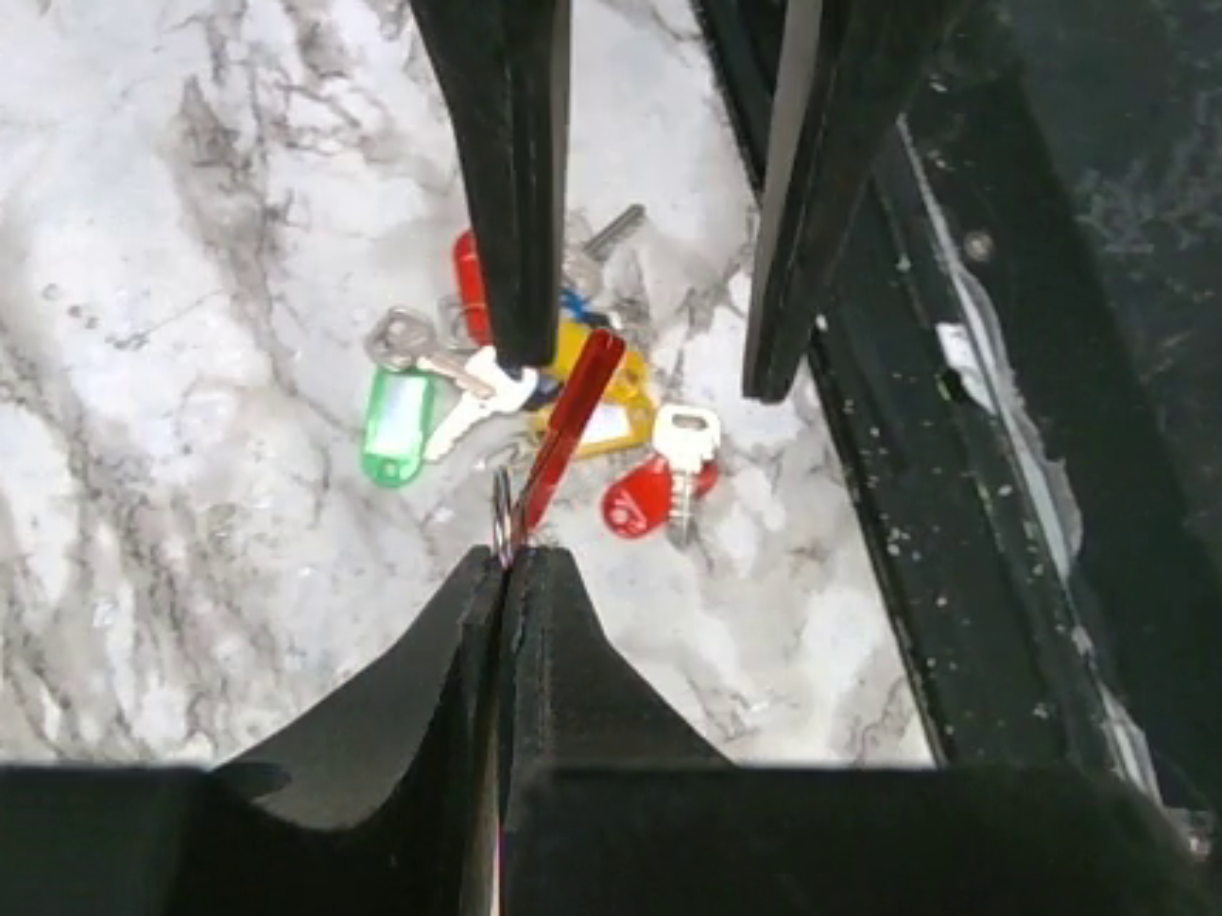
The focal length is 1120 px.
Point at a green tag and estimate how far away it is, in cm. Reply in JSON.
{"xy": [398, 421], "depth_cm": 41.2}
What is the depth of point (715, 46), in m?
0.47
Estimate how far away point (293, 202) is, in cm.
42.7
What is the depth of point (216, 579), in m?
0.39
